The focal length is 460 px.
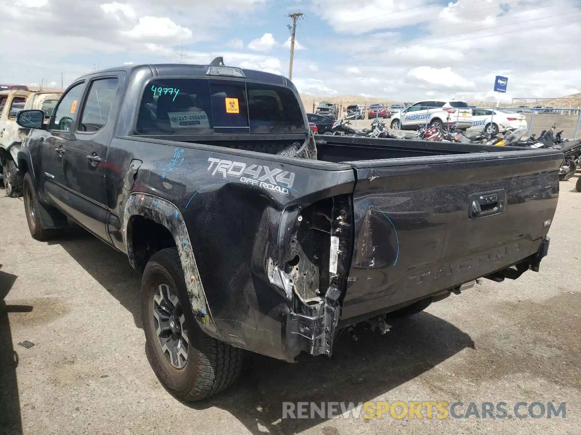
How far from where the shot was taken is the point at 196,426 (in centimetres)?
258

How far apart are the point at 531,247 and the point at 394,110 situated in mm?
30982

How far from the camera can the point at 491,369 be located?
10.7ft

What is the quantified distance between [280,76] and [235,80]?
60 cm

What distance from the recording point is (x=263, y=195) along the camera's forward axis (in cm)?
204

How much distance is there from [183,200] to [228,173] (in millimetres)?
358

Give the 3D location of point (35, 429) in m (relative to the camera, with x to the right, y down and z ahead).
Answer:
(-1.40, 1.16, 2.54)

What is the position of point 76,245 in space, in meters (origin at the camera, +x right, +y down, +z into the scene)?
(-2.65, 0.34, 5.72)

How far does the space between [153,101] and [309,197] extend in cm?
209

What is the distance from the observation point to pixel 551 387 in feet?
10.0

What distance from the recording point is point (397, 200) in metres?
2.10

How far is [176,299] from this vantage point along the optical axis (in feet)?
8.86

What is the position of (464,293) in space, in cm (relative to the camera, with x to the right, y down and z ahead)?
(178, 77, 471)

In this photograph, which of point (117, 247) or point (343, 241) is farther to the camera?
point (117, 247)

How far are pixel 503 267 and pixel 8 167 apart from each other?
27.3ft

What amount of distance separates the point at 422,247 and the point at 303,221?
66 cm

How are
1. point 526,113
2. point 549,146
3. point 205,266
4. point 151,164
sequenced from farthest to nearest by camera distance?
point 526,113 → point 549,146 → point 151,164 → point 205,266

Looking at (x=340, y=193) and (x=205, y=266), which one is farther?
(x=205, y=266)

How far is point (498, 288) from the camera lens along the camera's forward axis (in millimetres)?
4816

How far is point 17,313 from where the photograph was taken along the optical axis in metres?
3.86

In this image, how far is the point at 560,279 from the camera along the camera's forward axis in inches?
199

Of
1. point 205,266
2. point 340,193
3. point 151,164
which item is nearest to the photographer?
point 340,193

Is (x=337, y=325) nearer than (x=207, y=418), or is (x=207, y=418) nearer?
(x=337, y=325)
